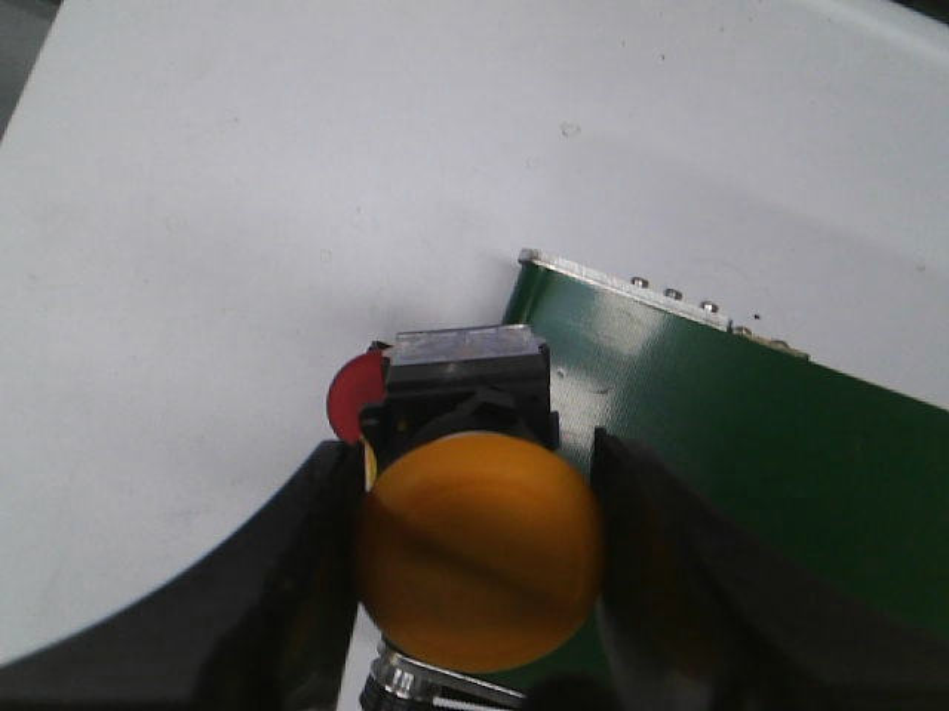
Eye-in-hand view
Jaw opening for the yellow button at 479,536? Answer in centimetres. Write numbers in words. four centimetres
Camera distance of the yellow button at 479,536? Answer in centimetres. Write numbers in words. ten centimetres
